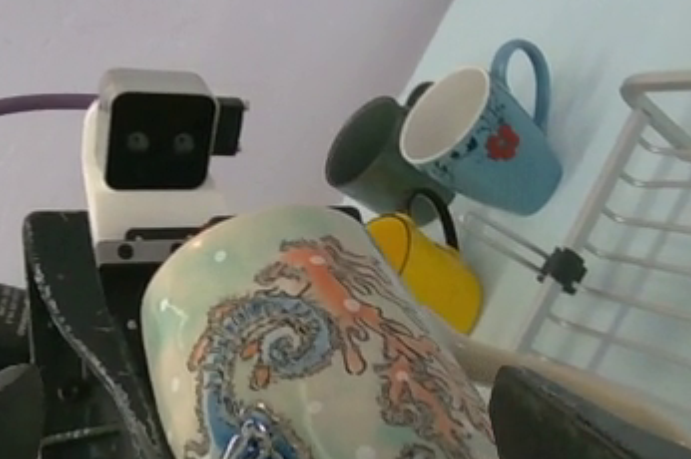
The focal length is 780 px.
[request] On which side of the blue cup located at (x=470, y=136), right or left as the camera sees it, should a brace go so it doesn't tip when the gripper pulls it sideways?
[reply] Left.
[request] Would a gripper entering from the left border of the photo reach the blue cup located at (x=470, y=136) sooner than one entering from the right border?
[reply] No.
